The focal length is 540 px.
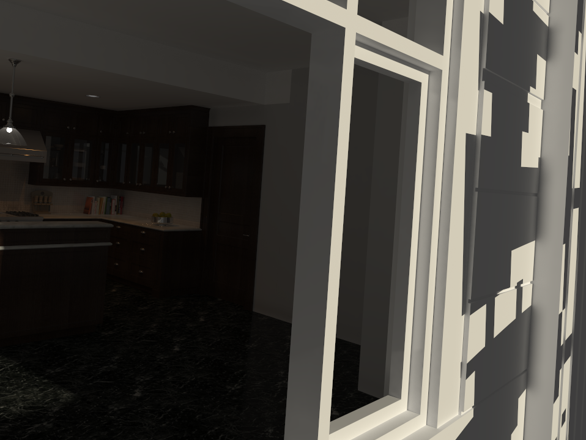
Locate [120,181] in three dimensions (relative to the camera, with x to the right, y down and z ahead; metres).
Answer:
(-2.74, -0.61, 8.51)

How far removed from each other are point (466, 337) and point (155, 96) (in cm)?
522

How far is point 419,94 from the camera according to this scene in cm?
239

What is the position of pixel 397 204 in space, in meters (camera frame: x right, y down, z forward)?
(0.50, -0.08, 2.62)

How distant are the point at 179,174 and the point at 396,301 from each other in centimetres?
544

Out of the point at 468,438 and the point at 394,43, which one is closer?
the point at 394,43

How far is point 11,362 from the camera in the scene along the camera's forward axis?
179 inches

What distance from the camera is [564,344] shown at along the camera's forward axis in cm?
346

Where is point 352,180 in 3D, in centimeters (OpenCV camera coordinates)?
(64, -43, 579)

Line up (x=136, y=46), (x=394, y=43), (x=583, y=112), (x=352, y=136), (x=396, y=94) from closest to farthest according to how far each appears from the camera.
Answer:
(x=394, y=43), (x=583, y=112), (x=396, y=94), (x=136, y=46), (x=352, y=136)

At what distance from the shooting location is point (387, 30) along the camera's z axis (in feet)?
6.65

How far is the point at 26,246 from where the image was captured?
15.9 ft

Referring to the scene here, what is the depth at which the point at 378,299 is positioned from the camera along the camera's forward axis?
171 inches

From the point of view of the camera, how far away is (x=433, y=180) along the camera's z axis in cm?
242

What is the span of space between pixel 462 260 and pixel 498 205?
1.46 feet

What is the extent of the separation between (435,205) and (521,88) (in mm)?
1077

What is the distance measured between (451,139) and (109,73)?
3.92 meters

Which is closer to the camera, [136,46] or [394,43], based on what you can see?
[394,43]

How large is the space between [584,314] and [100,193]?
23.9ft

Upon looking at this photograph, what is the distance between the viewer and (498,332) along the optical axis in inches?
117

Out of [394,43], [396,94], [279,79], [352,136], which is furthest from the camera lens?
[279,79]

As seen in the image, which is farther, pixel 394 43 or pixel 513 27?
pixel 513 27

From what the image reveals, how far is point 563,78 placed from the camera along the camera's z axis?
322 centimetres
